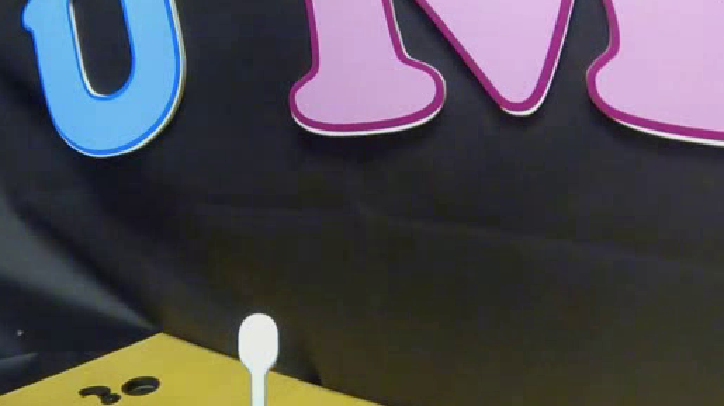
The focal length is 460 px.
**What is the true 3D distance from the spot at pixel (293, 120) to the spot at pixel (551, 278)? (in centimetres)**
23.9 cm

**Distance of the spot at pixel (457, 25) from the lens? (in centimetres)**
27.8 cm

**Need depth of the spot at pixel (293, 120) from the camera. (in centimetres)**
36.0 cm

